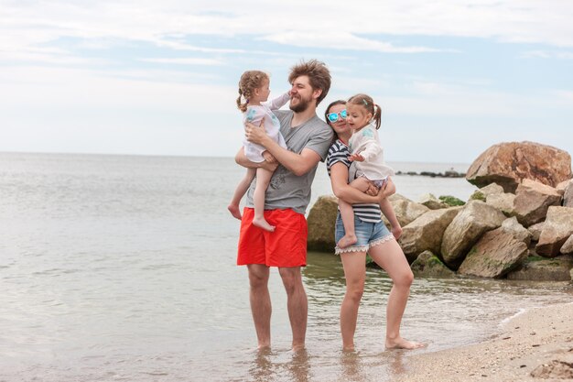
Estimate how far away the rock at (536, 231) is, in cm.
1248.4
